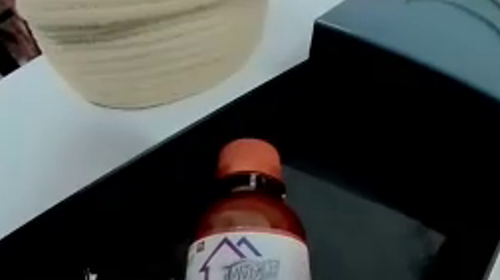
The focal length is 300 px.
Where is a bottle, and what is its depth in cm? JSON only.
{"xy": [249, 279], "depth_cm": 9.2}
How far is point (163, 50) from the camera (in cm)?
18.9
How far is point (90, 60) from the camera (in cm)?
18.1
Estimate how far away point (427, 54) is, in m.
0.15
